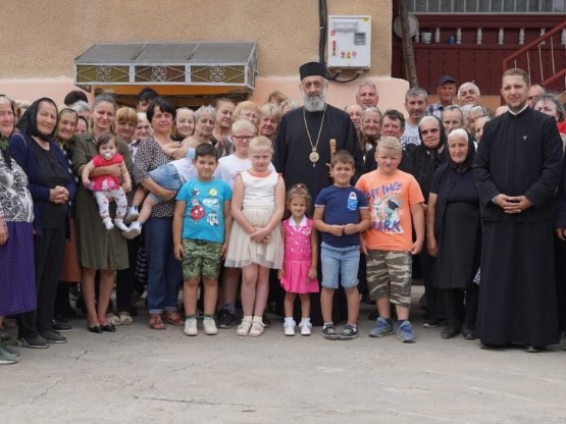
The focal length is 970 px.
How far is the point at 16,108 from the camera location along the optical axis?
7709mm

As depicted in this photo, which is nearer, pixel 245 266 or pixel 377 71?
pixel 245 266

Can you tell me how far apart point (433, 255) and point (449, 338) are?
0.68 m

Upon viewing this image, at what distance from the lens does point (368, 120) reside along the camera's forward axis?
8.45 metres

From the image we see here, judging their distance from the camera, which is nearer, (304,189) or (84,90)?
(304,189)

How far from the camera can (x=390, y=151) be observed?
7552mm

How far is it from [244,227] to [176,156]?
906 millimetres

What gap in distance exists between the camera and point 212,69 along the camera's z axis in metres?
12.3

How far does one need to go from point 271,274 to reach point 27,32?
22.3 ft

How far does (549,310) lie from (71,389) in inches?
137

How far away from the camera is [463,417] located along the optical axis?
495 centimetres

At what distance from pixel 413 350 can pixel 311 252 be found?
1246 mm

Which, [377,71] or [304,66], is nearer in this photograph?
[304,66]

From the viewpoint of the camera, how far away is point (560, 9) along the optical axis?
1482 centimetres

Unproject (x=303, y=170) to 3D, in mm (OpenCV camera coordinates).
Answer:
(172, -347, 8140)

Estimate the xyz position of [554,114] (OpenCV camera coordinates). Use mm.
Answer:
(2260, -811, 8044)

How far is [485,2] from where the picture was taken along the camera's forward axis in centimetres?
1490

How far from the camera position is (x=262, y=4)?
42.2 ft

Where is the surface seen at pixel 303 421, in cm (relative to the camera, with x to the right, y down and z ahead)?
(10, 105, 486)

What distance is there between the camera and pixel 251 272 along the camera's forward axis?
25.1ft

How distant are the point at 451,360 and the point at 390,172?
5.83 ft
